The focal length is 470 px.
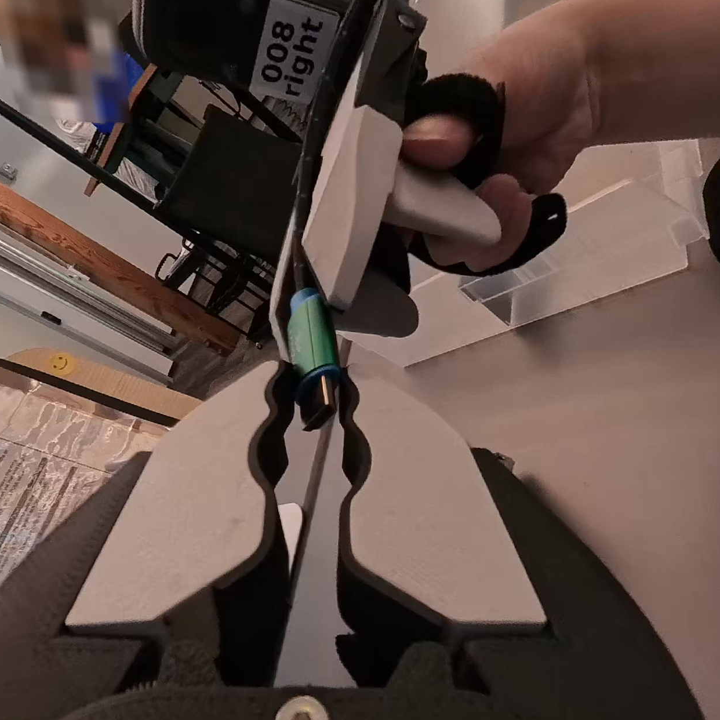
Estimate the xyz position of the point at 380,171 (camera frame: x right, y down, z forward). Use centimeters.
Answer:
(0.4, -4.9, 13.0)

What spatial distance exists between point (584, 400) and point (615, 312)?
0.075 meters

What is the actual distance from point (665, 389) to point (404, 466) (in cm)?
29.4

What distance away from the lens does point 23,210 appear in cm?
259.2

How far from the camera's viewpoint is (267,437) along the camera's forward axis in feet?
0.317

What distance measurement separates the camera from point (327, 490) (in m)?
0.515

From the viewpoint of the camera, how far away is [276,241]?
1.055m

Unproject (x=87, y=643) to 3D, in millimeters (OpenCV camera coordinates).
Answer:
(-35, 37, 54)

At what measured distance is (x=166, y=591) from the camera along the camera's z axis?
0.062 metres

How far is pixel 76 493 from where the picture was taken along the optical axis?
0.396 meters

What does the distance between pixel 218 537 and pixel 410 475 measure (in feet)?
0.122

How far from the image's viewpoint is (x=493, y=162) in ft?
0.561

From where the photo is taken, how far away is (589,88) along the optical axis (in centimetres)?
21.1

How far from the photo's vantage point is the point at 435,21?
118.4 cm

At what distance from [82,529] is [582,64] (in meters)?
0.234

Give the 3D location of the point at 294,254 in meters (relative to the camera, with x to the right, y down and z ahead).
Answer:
(-0.022, -0.033, 0.152)
